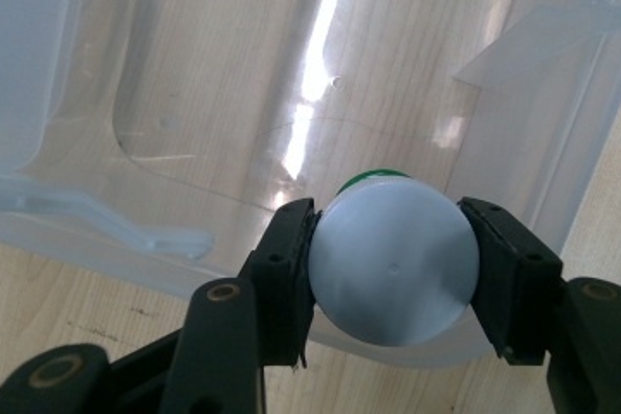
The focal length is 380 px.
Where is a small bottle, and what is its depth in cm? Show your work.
Location: (394, 259)
Edges: (309, 260), (478, 260)
Size in pixels = 478 - 309 = 169 px
Real size ≈ 3.7 cm
Distance = focal length * real size / size in pixels = 380 * 3.7 / 169 = 8.3 cm
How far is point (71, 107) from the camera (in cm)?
19.0
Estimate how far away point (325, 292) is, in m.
0.082
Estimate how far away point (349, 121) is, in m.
0.187
